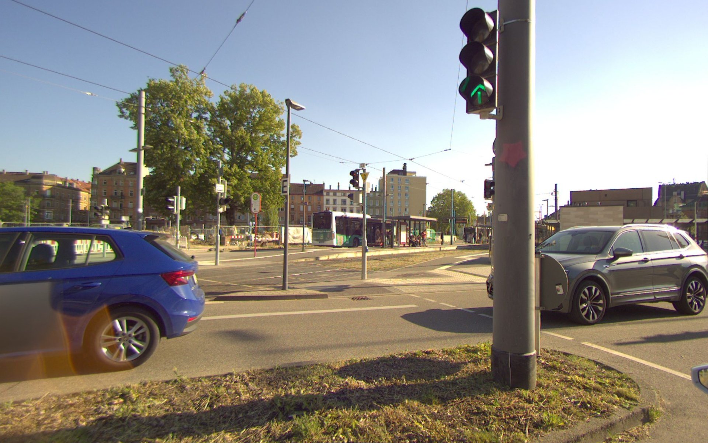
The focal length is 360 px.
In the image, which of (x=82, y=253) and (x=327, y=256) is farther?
(x=327, y=256)

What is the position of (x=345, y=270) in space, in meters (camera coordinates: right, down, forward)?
(-0.44, 1.76, 14.38)

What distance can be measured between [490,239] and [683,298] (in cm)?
649

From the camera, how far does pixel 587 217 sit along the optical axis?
1848 centimetres

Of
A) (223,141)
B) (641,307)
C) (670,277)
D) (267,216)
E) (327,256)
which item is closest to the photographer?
(670,277)

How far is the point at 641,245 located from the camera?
22.1 feet

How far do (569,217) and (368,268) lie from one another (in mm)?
11605

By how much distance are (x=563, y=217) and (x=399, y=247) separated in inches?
514

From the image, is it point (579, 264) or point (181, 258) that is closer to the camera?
point (181, 258)

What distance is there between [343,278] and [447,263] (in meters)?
6.37

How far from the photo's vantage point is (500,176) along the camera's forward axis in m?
3.20

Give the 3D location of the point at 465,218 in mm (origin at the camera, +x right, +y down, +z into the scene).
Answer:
(14052, -735, 46875)

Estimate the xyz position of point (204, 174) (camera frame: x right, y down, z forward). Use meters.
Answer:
(-18.90, -5.87, 45.04)

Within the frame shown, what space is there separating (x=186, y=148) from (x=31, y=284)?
42.1 meters

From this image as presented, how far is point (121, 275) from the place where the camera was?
373cm

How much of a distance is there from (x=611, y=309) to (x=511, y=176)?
5.53m

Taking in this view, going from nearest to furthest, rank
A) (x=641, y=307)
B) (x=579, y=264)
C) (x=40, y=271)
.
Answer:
(x=40, y=271)
(x=579, y=264)
(x=641, y=307)

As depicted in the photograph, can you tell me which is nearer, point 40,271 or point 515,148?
point 515,148

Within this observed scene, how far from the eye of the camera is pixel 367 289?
9.64m

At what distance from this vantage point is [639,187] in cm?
4737

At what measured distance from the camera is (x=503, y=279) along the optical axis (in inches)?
125

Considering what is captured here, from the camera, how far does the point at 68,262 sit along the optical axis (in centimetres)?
369

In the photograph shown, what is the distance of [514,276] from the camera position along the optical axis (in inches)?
124
